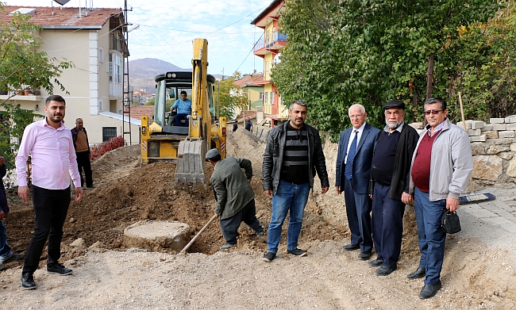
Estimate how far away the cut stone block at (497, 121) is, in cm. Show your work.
Endpoints: (489, 120), (504, 120)
Physical size: about 27.1 cm
Apparent size = 504 - 489 = 15 px
Focal length: about 450 px
Distance = focal length * physical size / apparent size = 450 * 27.1 / 15 = 813.0 cm
